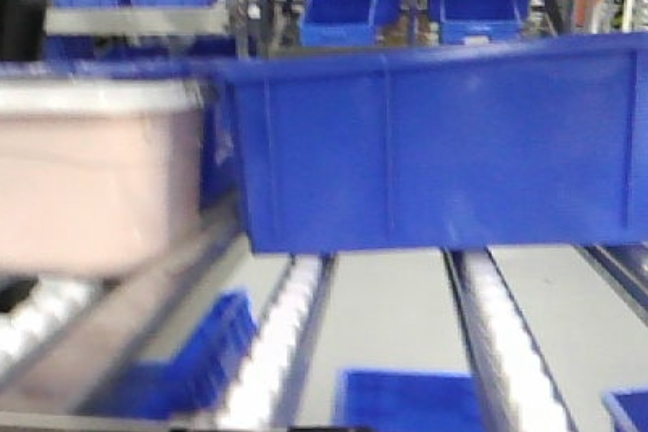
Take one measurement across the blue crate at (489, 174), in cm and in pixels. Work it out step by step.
Physical size ≈ 16.2 cm
Opposite edges: (486, 45), (491, 245)
Size in pixels = √((491 - 486)² + (245 - 45)²) = 200 px
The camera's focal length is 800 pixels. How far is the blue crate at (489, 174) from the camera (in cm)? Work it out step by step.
Depth = focal length × physical size / size in pixels = 800 × 16.2 / 200 = 64.8 cm
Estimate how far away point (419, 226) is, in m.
0.673
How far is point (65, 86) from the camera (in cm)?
57.0
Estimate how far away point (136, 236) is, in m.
0.611
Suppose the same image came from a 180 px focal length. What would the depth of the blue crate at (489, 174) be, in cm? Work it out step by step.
Depth = focal length × physical size / size in pixels = 180 × 16.2 / 200 = 14.6 cm
